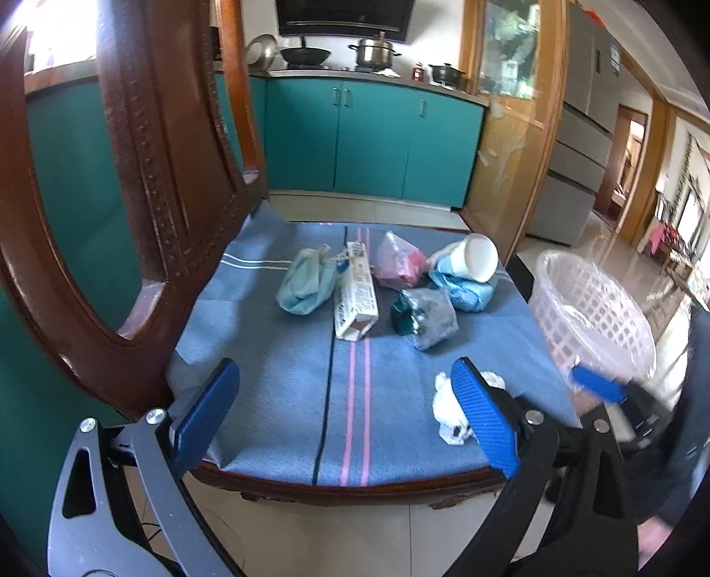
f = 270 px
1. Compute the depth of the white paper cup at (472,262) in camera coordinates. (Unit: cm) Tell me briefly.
Estimated at 28.2cm.
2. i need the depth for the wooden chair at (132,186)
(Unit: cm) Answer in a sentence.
It's roughly 14.4cm from the lens.
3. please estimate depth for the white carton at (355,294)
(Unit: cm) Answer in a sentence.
It's roughly 27.0cm from the lens.
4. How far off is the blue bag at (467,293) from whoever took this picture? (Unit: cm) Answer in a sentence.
It's roughly 29.4cm from the lens.
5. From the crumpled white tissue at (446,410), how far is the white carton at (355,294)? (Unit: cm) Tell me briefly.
~14.1cm
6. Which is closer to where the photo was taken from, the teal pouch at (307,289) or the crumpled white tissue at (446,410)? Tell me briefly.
Closer: the crumpled white tissue
